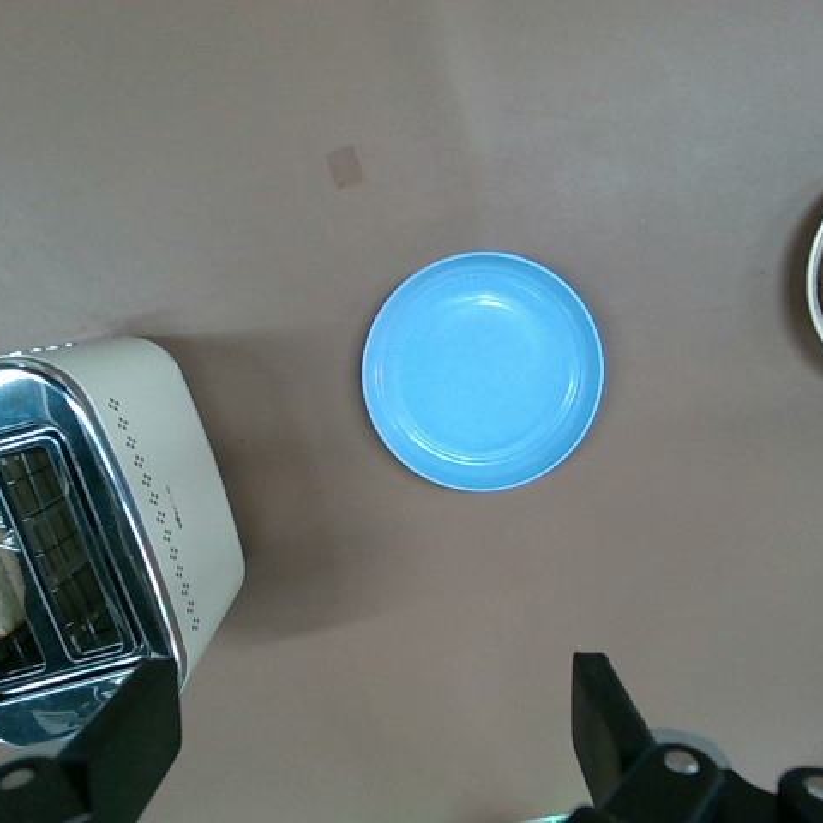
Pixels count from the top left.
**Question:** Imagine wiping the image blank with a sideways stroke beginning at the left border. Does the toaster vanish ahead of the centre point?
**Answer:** yes

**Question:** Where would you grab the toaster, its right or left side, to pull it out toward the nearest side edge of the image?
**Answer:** left

